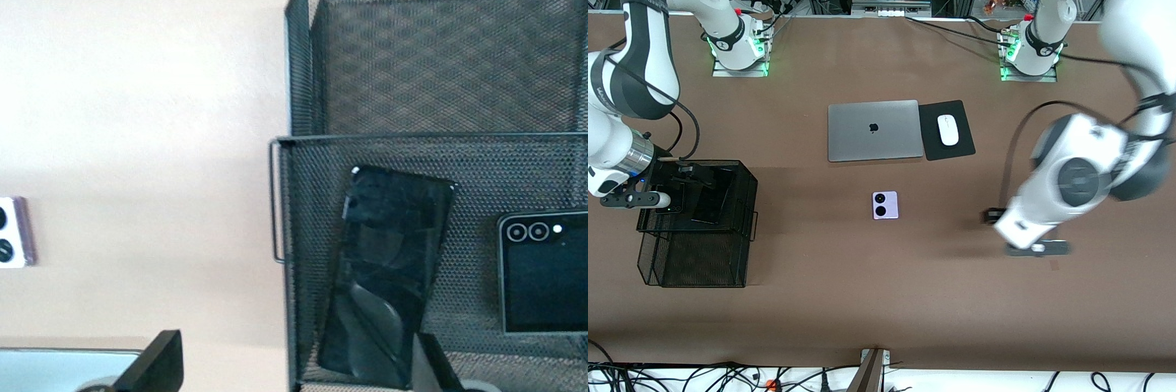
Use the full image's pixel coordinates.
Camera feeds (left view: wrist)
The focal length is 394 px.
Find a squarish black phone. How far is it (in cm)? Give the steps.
Position in the image: (560, 272)
Edge pixels: (560, 211), (560, 332)
Size in the image = 332 - 211 = 121 px
Real size ≈ 8.1 cm
Depth = focal length · real size / size in the image = 394 · 8.1 / 121 = 26.4 cm
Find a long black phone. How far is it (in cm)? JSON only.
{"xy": [386, 274], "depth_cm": 27.9}
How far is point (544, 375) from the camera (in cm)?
31.6
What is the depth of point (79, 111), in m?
0.439
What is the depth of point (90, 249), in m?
0.467
